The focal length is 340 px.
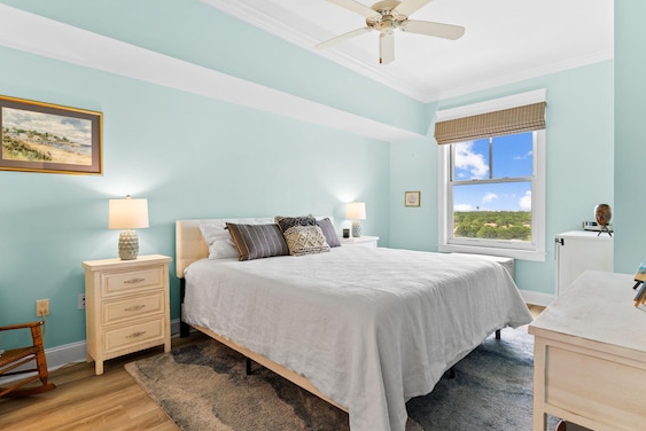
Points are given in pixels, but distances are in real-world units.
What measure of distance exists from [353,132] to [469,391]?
3.55 metres

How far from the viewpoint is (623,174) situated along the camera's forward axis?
1839 millimetres

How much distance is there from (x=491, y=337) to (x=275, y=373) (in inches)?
77.0

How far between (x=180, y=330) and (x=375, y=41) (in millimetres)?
3364

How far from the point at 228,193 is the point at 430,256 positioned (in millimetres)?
2110

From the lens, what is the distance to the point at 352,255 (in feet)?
10.2

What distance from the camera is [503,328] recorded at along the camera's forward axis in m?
2.84

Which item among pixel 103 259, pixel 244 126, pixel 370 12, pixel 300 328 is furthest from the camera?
pixel 244 126

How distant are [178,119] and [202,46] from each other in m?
0.78

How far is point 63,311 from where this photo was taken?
2.54 metres

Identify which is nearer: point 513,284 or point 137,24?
point 137,24

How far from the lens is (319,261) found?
2.79 metres

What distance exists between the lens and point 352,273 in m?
2.30

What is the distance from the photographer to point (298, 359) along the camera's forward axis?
182cm

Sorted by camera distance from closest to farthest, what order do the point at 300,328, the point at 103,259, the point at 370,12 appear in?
1. the point at 300,328
2. the point at 370,12
3. the point at 103,259

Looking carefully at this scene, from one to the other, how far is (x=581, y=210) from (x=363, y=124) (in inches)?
103

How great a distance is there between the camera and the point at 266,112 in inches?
150

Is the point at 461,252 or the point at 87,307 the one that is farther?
the point at 461,252

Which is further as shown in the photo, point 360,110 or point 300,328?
point 360,110

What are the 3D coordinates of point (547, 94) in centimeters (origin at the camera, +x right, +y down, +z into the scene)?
(259, -140, 387)

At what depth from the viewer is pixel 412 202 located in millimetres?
5146

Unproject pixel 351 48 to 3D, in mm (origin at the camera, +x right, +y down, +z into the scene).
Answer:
(304, -1766, 3528)

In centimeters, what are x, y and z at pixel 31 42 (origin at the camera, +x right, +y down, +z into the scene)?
(-198, -117, 225)
